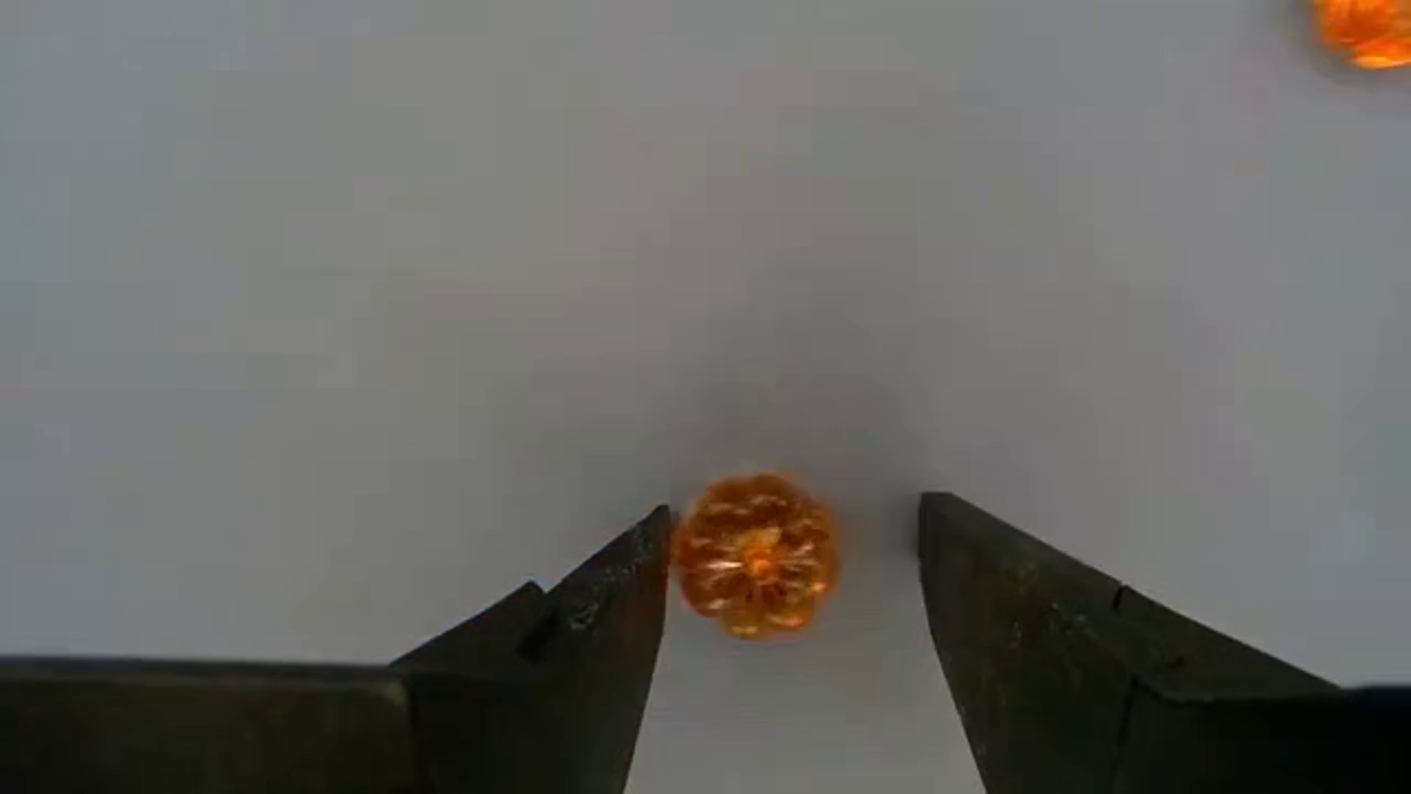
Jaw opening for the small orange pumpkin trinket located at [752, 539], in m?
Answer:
0.023 meters
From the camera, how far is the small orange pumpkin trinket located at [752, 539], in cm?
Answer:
10.7 centimeters
